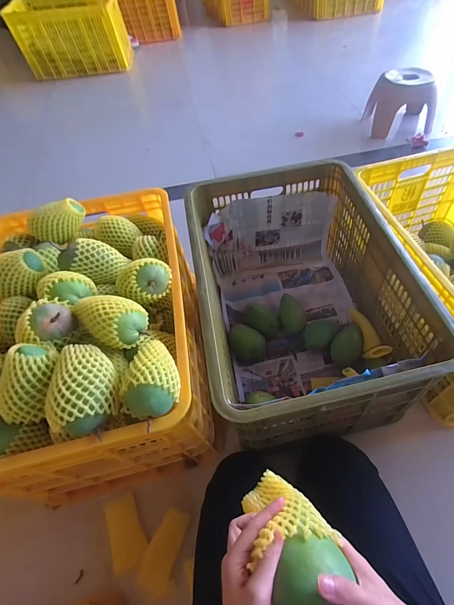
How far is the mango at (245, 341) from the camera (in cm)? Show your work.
Endpoints: (244, 324), (244, 364)
Real size ≈ 10.4 cm
Apparent size = 364 − 324 = 40 px
Focal length ≈ 310 px
Distance = focal length × real size / apparent size = 310 × 10.4 / 40 = 80.6 cm
